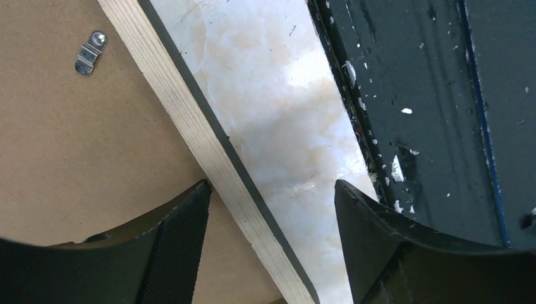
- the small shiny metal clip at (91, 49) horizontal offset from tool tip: left by 86mm
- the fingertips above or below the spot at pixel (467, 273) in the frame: above
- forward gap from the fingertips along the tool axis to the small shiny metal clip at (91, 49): 38mm
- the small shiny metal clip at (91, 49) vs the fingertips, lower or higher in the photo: higher
